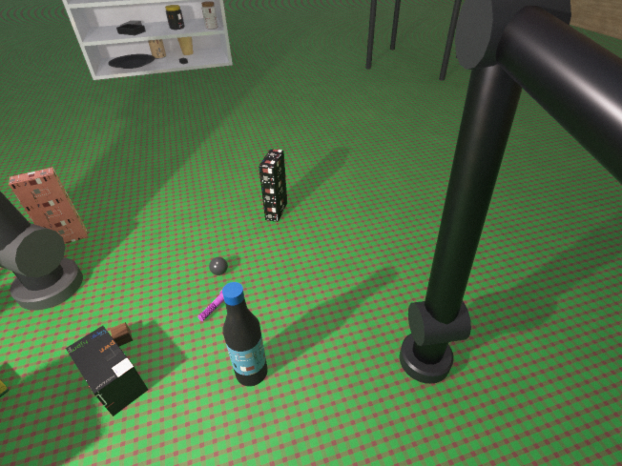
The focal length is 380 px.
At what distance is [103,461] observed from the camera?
1.934 feet

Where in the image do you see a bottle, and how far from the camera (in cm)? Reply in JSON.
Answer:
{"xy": [243, 337], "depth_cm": 58.6}

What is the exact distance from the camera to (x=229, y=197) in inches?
44.25

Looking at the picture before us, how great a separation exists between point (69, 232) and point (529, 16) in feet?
3.42

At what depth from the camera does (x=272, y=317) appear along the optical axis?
0.79m

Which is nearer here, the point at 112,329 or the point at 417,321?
the point at 417,321

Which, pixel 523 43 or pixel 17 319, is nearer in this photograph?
pixel 523 43

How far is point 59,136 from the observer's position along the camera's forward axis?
1441 mm

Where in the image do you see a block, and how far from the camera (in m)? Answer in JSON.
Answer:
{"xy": [121, 334], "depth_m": 0.733}

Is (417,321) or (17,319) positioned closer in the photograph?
(417,321)

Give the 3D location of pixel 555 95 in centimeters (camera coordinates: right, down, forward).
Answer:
(18.6, -10.4, 28.8)

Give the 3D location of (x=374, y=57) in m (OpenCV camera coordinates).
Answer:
(0.353, -0.974, 2.118)

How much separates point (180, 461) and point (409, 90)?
65.99 inches

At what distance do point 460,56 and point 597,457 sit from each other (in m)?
0.64

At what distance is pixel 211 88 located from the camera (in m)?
1.80

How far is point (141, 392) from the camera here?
666 mm

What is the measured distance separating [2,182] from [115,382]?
3.196 feet

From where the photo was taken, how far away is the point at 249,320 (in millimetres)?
586

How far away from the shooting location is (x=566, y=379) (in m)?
0.68

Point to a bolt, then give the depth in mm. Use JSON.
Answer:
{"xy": [212, 307], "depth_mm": 793}

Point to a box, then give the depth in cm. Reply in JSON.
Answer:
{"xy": [107, 370], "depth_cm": 61.8}
